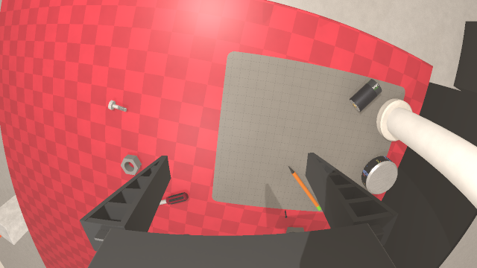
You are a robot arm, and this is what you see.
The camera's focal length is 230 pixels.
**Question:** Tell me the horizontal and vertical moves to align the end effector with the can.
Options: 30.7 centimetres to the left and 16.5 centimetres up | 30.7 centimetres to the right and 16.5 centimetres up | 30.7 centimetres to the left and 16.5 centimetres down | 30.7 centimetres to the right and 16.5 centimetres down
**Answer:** 30.7 centimetres to the right and 16.5 centimetres down

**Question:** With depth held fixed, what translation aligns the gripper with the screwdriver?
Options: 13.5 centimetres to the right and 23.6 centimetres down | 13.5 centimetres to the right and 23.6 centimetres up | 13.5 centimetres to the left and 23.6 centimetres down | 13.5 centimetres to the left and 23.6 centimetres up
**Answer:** 13.5 centimetres to the left and 23.6 centimetres down

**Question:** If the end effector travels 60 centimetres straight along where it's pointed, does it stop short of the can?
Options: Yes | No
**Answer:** No

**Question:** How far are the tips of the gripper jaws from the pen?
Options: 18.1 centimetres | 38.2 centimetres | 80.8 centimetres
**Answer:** 38.2 centimetres

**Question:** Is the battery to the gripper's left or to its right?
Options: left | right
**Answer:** right

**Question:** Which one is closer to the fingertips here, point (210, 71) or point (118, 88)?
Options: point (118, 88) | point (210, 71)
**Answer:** point (210, 71)

